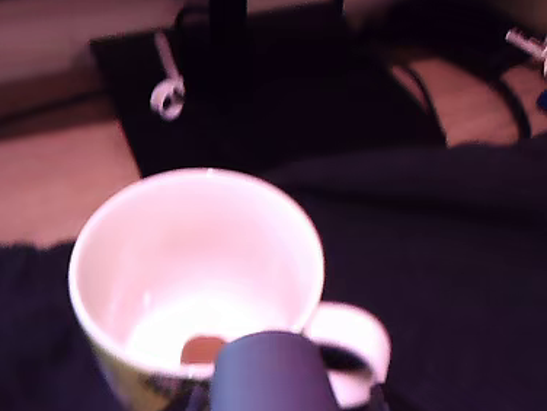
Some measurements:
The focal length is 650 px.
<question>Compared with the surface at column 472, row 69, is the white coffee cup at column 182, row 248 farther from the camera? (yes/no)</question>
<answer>No.</answer>
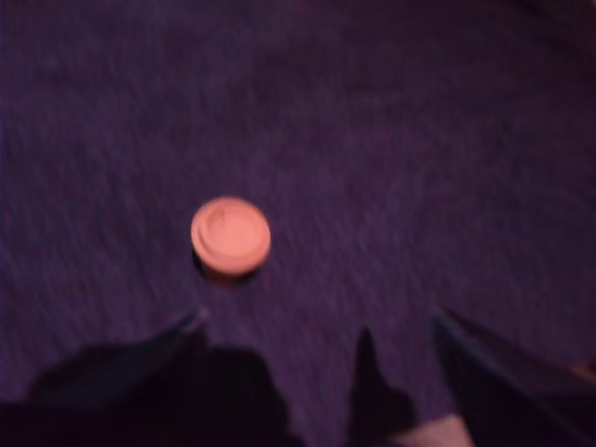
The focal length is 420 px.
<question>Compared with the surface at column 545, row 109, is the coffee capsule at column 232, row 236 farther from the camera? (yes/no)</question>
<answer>No.</answer>
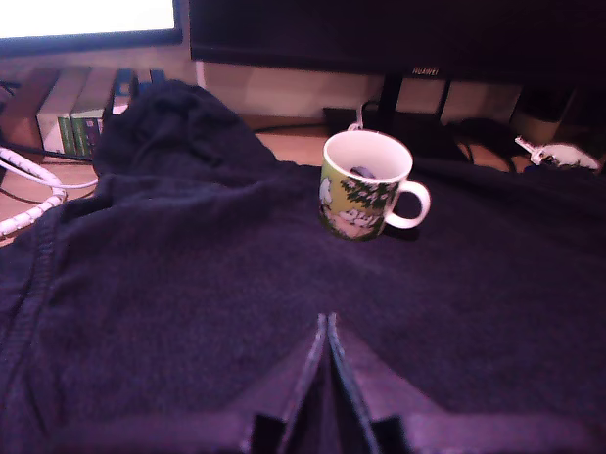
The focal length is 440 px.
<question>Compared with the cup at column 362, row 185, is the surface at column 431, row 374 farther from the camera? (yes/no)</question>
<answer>No.</answer>
